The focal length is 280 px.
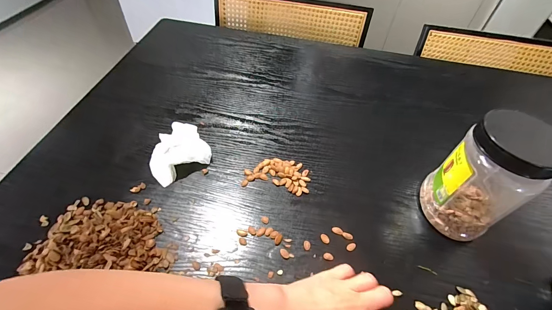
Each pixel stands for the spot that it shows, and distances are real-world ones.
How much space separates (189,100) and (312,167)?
0.272 meters

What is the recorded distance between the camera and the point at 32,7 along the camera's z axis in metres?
2.037

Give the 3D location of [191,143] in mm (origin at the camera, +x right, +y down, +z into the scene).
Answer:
(-139, -19, 454)

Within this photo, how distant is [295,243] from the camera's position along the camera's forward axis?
374 millimetres

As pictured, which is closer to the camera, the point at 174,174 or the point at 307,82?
the point at 174,174

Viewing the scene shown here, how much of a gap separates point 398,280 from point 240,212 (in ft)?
0.737

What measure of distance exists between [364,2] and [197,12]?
39.41 inches

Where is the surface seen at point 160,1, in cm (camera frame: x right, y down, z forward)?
(-63.7, -84.5, 152.5)

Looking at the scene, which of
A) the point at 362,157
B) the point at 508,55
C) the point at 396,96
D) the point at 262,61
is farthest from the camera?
the point at 508,55

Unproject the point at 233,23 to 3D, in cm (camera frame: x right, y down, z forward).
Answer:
(-12.8, -39.7, 83.3)

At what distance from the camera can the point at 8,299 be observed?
170 mm

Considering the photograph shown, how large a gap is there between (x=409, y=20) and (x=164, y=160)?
185.1cm

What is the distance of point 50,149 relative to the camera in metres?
0.422

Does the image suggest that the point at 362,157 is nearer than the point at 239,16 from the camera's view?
Yes

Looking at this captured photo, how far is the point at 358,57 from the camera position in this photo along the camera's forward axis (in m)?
0.691

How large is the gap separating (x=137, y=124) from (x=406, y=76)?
0.582 meters

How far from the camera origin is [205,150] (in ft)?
1.476

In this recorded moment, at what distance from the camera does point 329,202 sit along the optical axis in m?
0.419

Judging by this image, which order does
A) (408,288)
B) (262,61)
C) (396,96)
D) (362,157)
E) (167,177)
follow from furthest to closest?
(262,61), (396,96), (362,157), (167,177), (408,288)

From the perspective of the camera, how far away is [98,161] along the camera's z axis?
424 mm

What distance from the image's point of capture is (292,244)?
37.3 cm

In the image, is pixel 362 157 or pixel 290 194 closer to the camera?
pixel 290 194

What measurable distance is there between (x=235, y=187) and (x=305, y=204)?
11.0cm
